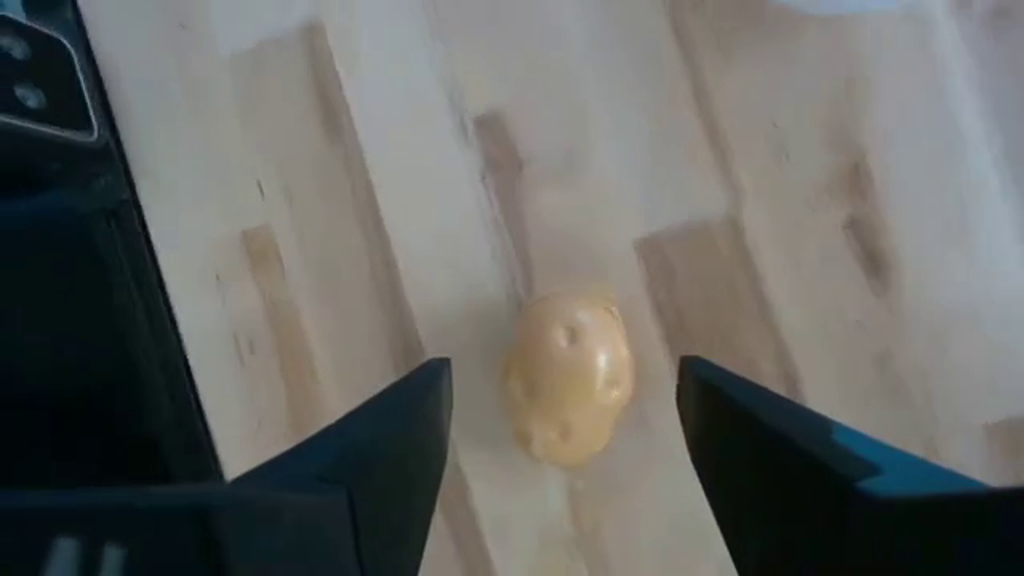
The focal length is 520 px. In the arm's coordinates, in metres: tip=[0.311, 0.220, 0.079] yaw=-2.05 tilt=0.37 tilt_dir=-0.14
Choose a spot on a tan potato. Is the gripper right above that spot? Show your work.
Tan potato: at (568, 376)
Spot straight below the gripper: (575, 346)
Gap right in the picture ≈ -0.003 m
Gap up in the picture ≈ -0.010 m
Picture right, in the arm's axes = (cos(yaw), sin(yaw)) = (cos(-2.05), sin(-2.05)) = (-0.461, -0.887)
Picture up, in the arm's axes = (-sin(yaw), cos(yaw)) = (0.887, -0.461)
Move = gap right · picture right + gap up · picture up = -0.003 · (-0.461, -0.887) + (-0.010) · (0.887, -0.461) = (-0.007, 0.007) m
New position = tip + move = (0.311, 0.220) + (-0.007, 0.007) = (0.304, 0.227) m
Distance to move = √((-0.007)² + 0.007²) = 0.010 m
Lined up (within 0.02 m)? 0.010 < 0.02, so yes
